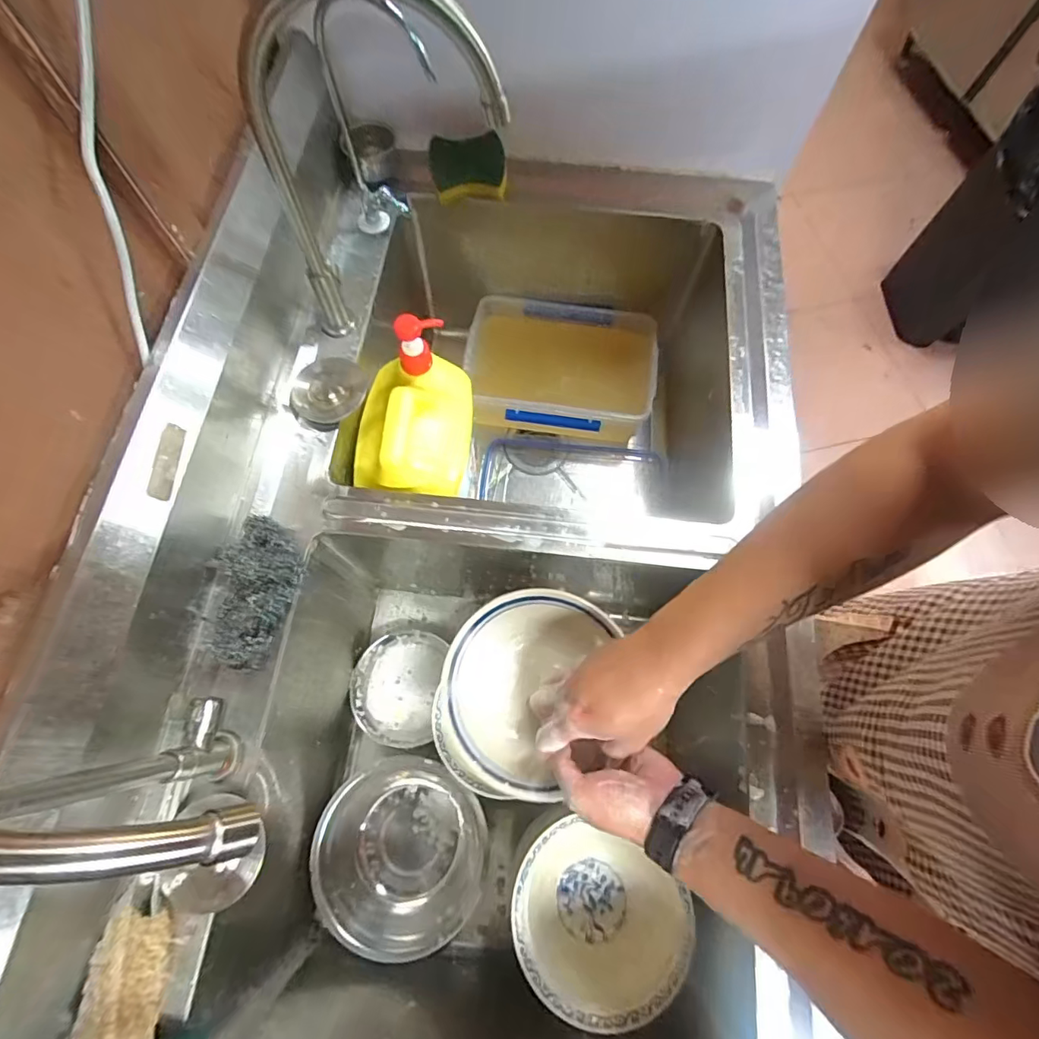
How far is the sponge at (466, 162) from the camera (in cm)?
68.8
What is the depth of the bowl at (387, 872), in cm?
63.1
